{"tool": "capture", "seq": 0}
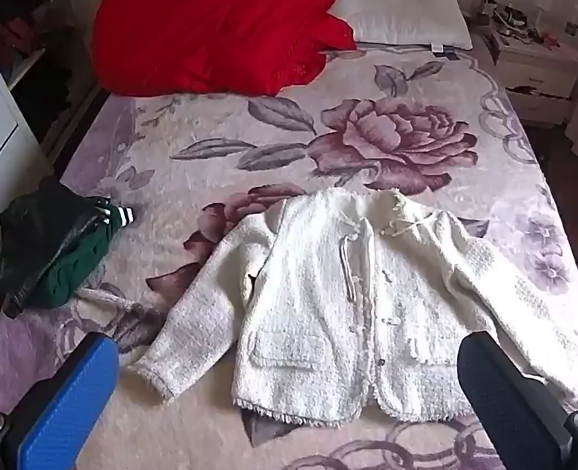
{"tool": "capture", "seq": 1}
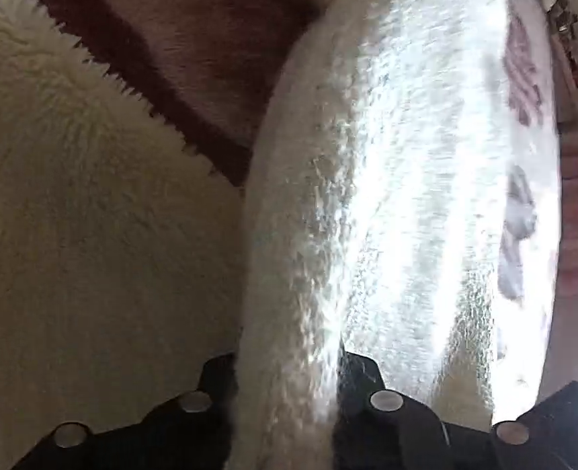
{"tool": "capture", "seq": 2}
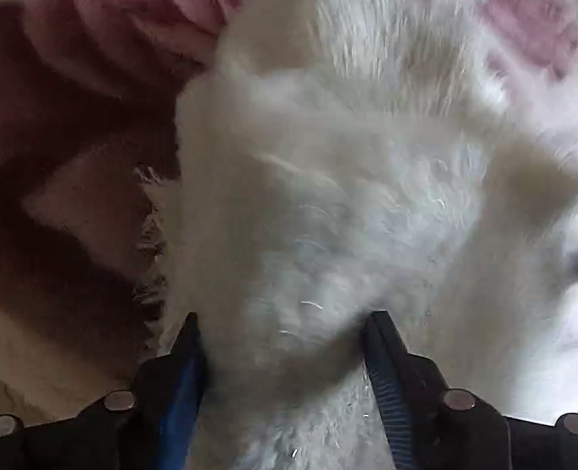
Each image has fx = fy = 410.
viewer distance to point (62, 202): 16.8 cm.
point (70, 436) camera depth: 6.5 cm.
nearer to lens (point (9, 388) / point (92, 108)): Point (9, 388).
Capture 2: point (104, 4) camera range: 19.1 cm.
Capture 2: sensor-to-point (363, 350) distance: 12.5 cm.
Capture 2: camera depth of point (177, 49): 20.7 cm.
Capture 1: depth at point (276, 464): 7.3 cm.
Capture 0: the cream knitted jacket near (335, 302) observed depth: 78.5 cm.
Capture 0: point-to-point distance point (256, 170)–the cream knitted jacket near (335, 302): 42.4 cm.
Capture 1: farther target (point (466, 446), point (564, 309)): Point (564, 309).
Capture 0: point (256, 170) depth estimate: 103.3 cm.
